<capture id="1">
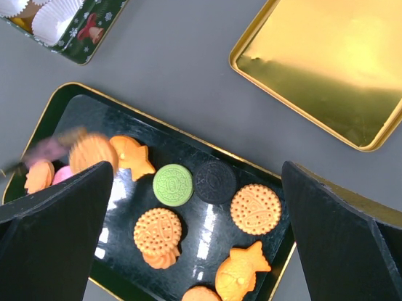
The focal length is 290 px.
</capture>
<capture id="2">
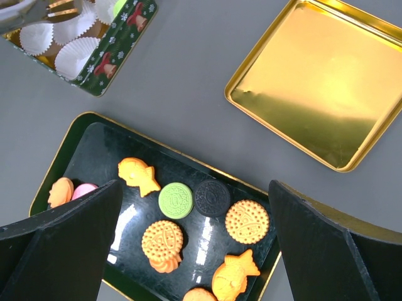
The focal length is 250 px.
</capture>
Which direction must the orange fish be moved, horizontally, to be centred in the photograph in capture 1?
Right
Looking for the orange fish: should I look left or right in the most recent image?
Left
